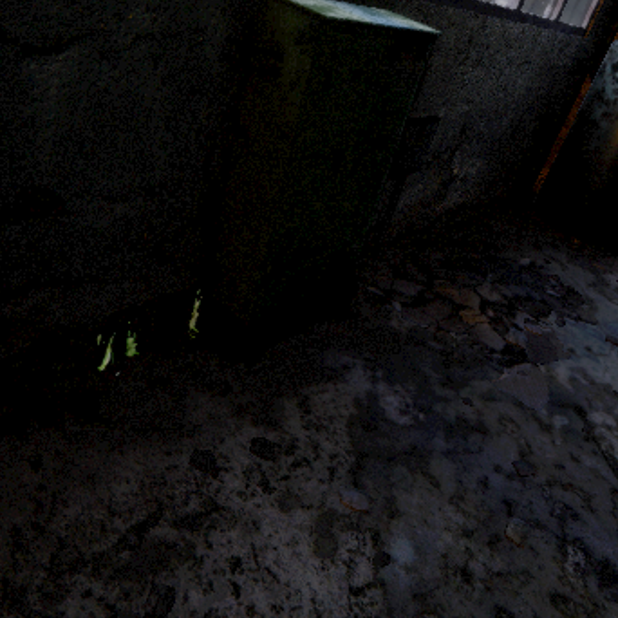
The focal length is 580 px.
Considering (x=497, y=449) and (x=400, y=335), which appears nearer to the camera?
(x=497, y=449)

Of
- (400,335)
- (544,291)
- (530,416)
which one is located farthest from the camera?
(544,291)

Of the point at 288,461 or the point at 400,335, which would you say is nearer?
the point at 288,461

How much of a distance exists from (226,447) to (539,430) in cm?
253

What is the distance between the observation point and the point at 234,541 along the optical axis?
129 inches

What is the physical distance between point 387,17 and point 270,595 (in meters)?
3.57

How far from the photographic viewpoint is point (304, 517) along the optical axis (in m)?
3.48

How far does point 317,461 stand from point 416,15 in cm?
350

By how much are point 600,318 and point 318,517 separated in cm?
464

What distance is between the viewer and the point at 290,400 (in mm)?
4232

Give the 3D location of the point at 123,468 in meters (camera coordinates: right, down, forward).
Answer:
(-1.03, 0.90, 3.48)

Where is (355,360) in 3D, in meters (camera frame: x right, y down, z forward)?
(0.40, 0.42, 4.78)

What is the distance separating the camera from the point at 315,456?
3867mm

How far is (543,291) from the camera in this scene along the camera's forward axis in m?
6.66

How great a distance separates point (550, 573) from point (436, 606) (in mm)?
855

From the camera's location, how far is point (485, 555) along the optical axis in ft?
11.6

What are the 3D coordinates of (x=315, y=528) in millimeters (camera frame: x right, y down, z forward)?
(55, 1265, 3436)

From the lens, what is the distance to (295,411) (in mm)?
4157

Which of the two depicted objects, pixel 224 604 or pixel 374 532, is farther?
pixel 374 532

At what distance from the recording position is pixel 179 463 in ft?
11.8

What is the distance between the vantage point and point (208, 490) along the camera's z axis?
3.49 meters

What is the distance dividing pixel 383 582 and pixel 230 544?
0.87 metres

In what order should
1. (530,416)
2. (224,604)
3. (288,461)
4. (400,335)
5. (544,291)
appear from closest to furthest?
(224,604)
(288,461)
(530,416)
(400,335)
(544,291)
